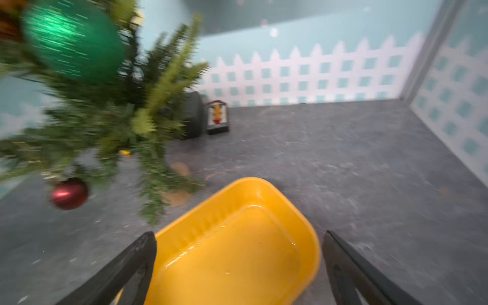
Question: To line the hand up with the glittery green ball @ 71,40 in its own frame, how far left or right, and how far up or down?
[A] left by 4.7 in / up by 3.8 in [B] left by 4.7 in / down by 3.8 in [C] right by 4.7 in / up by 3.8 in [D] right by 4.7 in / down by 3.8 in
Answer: A

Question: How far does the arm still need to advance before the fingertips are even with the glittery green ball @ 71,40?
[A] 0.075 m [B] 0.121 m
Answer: A

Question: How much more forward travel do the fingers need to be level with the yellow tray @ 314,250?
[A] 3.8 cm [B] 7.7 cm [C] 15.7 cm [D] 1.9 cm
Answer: B

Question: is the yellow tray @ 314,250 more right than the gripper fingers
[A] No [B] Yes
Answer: B

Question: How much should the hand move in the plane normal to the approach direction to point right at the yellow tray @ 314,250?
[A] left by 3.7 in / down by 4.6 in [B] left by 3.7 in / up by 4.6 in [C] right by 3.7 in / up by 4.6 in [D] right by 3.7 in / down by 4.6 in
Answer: D

